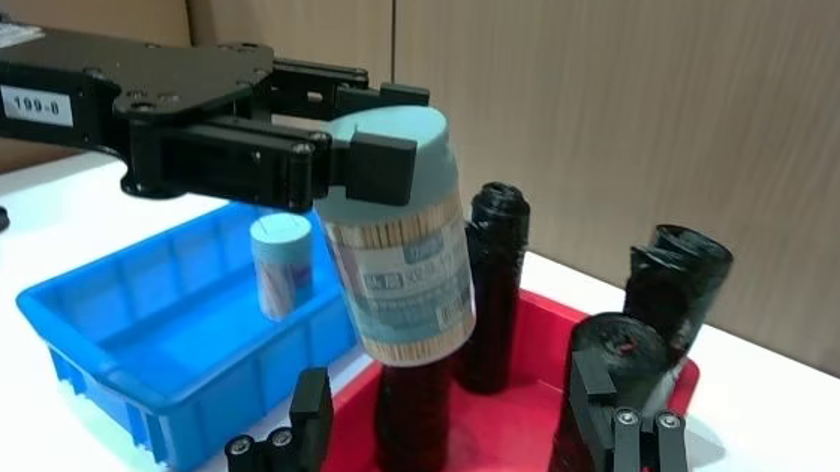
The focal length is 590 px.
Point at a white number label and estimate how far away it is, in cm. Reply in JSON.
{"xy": [33, 105], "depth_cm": 17.0}
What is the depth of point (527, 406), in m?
0.438
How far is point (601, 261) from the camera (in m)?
0.599
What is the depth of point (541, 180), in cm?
61.3
